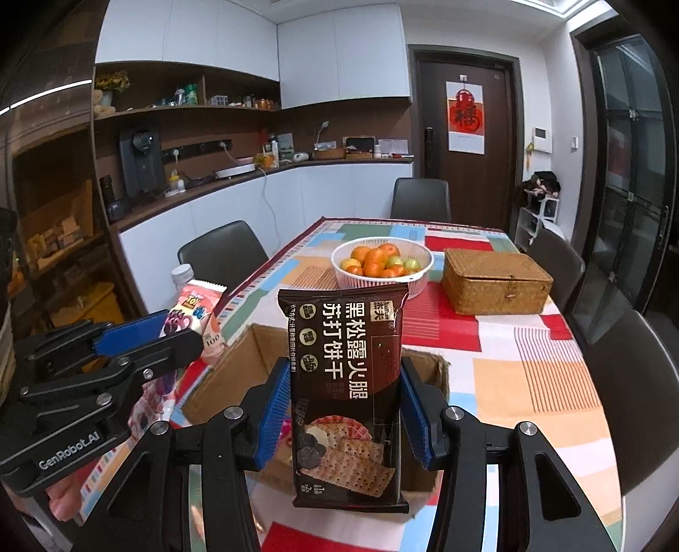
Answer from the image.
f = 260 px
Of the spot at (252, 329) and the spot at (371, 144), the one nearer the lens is the spot at (252, 329).
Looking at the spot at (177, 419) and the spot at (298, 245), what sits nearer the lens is the spot at (177, 419).
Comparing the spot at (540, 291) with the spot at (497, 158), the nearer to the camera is the spot at (540, 291).
